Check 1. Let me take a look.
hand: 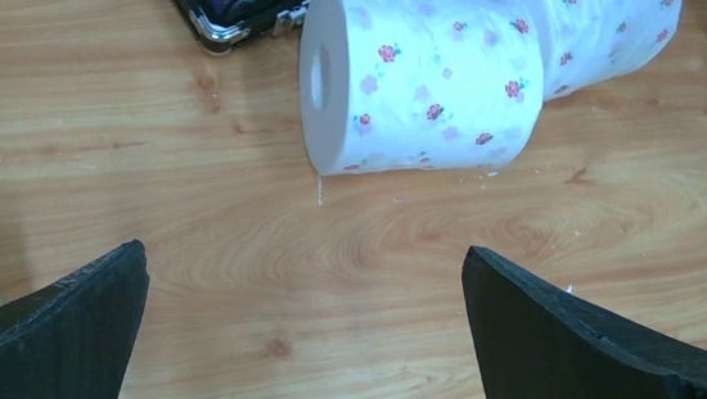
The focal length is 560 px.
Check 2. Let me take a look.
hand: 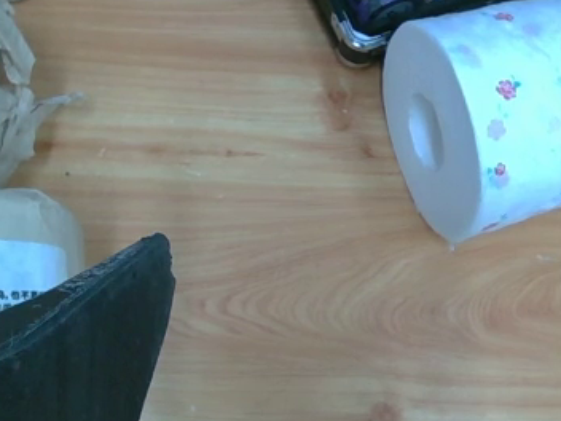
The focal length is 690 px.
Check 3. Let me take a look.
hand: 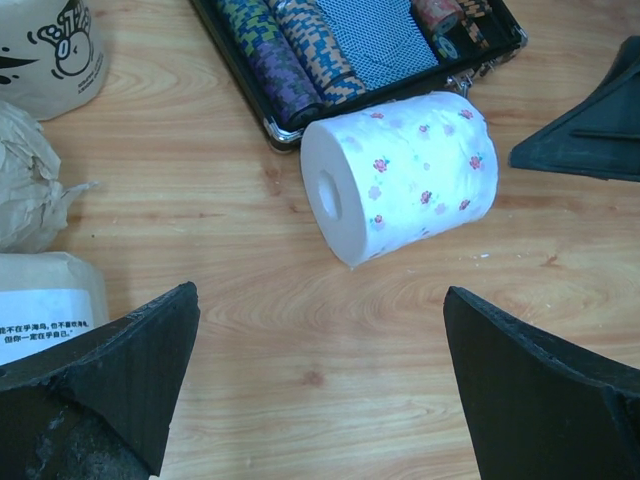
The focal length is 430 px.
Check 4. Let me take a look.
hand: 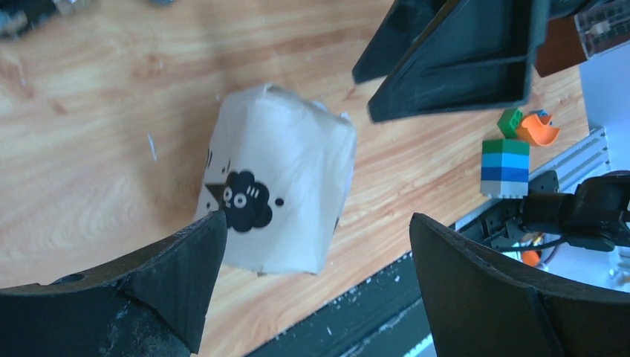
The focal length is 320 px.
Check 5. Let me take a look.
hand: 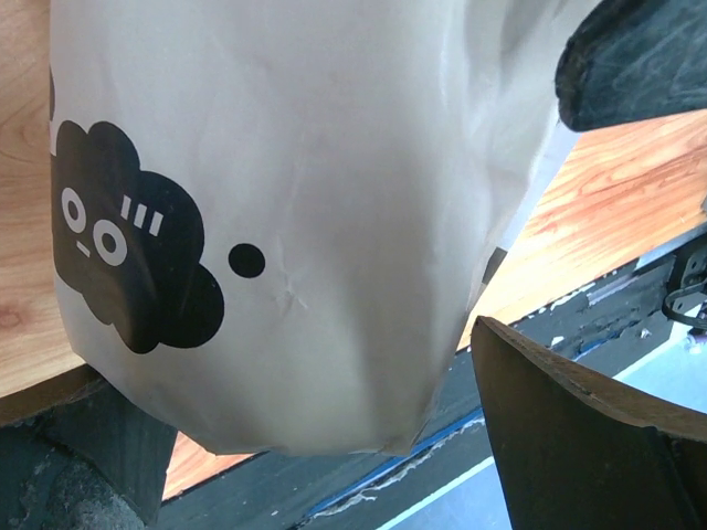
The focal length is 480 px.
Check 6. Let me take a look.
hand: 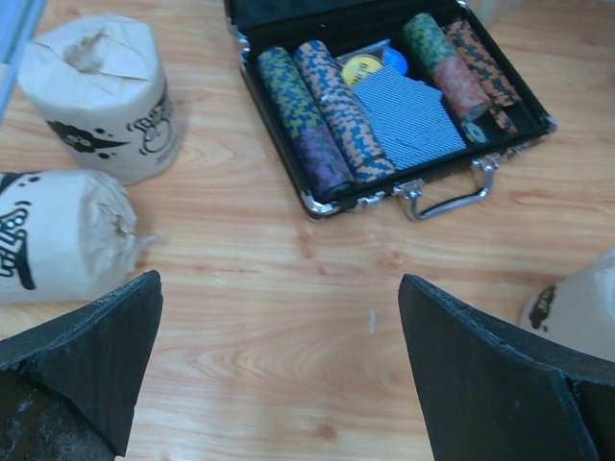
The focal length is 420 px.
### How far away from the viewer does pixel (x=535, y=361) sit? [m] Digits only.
0.078

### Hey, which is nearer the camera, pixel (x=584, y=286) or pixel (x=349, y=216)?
pixel (x=584, y=286)

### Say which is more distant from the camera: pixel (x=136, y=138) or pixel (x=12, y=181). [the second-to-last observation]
pixel (x=12, y=181)

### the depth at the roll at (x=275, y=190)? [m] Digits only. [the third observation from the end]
0.205

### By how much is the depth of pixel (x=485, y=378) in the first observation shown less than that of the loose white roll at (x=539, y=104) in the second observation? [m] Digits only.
0.158

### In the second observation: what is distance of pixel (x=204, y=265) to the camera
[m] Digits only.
0.361

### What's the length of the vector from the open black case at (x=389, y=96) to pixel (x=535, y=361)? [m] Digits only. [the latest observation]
0.421

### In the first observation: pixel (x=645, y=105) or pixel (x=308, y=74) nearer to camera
pixel (x=308, y=74)

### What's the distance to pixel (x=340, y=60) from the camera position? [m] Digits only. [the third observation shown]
0.370

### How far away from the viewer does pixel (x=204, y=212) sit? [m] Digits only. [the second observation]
0.368

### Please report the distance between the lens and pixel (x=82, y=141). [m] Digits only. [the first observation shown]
0.322

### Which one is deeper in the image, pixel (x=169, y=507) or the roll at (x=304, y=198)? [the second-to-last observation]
pixel (x=169, y=507)

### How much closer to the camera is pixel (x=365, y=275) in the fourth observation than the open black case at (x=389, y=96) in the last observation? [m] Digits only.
0.088

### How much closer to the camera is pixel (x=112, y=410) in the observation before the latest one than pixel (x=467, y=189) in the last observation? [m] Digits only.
0.375

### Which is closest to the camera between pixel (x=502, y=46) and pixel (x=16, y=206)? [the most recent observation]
pixel (x=16, y=206)

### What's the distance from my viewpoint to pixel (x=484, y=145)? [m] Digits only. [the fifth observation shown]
0.073

